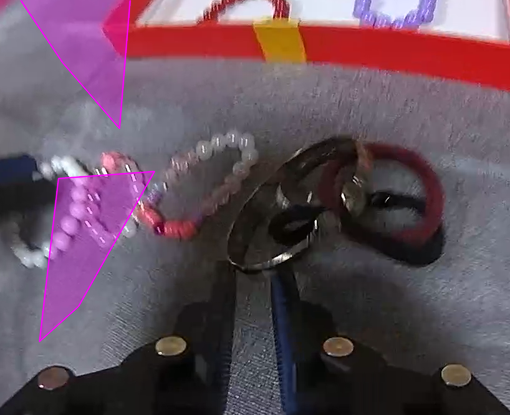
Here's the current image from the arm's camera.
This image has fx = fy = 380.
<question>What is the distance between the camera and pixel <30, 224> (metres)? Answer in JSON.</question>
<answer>{"answer_m": 0.200}</answer>
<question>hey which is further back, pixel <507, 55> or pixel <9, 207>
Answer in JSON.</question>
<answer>{"answer": "pixel <9, 207>"}</answer>
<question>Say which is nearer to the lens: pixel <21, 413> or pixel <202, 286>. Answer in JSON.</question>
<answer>{"answer": "pixel <21, 413>"}</answer>
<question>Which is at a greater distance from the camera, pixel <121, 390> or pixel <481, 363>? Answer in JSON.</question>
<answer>{"answer": "pixel <481, 363>"}</answer>
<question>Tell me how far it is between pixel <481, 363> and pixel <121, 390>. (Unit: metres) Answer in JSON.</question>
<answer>{"answer_m": 0.119}</answer>
